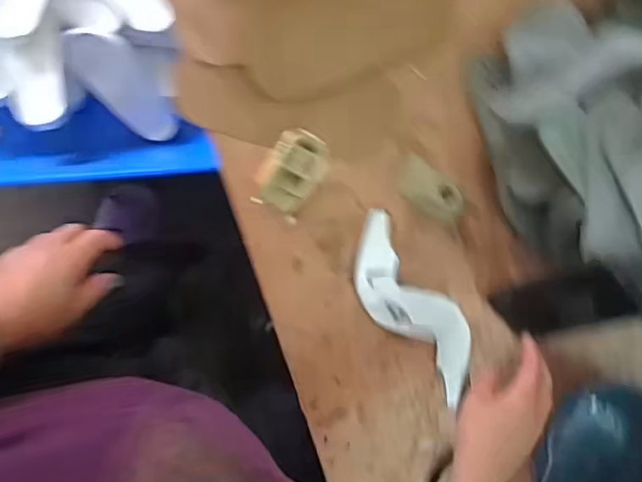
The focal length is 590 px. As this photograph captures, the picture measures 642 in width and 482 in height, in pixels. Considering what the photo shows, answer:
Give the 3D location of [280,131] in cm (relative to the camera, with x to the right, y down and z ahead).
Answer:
(-4.3, -11.7, 62.4)

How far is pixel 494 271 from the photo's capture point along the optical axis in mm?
686

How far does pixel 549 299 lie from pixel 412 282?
0.932 ft

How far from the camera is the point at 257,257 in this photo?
648 mm

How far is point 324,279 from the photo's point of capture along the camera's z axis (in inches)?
25.83

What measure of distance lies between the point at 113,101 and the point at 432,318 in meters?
0.729

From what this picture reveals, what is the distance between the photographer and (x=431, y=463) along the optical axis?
27.10 inches

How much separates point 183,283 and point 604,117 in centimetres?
93.2

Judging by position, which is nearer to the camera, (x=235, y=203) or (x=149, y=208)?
(x=235, y=203)

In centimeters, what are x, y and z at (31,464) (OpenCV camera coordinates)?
(-11.5, 8.9, 24.2)

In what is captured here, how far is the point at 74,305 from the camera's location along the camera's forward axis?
502 mm

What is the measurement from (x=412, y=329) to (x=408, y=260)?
0.256 ft

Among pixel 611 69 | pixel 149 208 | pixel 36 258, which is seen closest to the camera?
pixel 36 258

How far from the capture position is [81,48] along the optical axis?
101.7cm

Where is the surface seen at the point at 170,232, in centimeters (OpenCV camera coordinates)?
(-31.9, -1.8, 126.2)

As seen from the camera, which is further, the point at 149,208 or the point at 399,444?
the point at 149,208

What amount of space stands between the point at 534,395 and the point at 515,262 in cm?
17.7

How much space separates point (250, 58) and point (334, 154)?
0.132 m

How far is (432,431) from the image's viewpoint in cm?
68.9

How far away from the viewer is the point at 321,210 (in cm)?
64.0

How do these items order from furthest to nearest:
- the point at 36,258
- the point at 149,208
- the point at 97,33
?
1. the point at 149,208
2. the point at 97,33
3. the point at 36,258

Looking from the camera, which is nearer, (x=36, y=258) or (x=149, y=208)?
(x=36, y=258)

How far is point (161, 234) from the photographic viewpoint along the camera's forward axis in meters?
1.254
